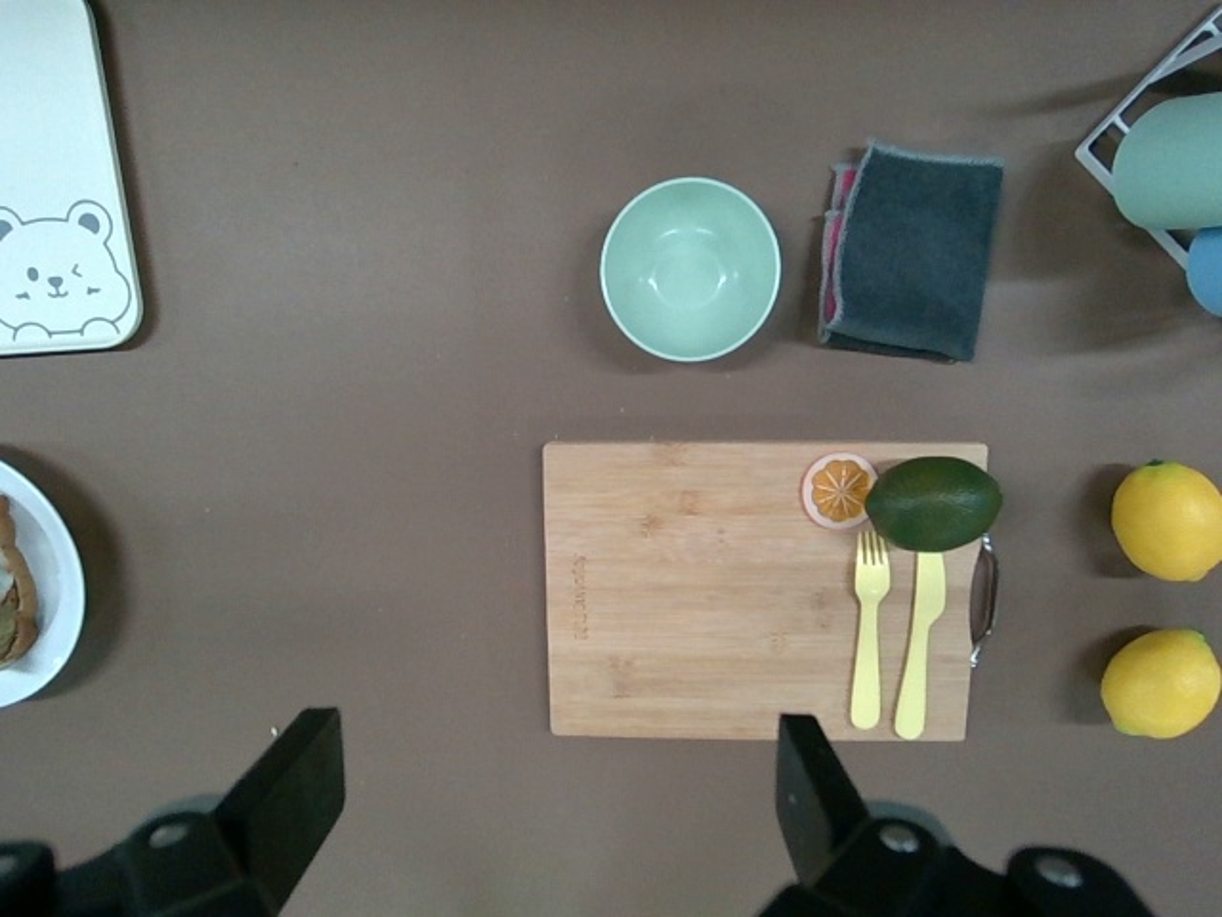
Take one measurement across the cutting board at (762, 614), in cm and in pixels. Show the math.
Physical size ≈ 23.7 cm
Edge pixels: (762, 739), (764, 444)
Size in pixels = √((764 − 762)² + (739 − 444)²) = 295 px
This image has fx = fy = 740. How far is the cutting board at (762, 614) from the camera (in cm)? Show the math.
Distance from the camera = focal length × physical size ÷ size in pixels = 740 × 23.7 ÷ 295 = 59.5 cm
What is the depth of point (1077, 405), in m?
0.55
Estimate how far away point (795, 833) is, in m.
0.13
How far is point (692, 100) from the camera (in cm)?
52.8
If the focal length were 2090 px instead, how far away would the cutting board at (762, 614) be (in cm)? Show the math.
Distance from the camera = focal length × physical size ÷ size in pixels = 2090 × 23.7 ÷ 295 = 167.9 cm
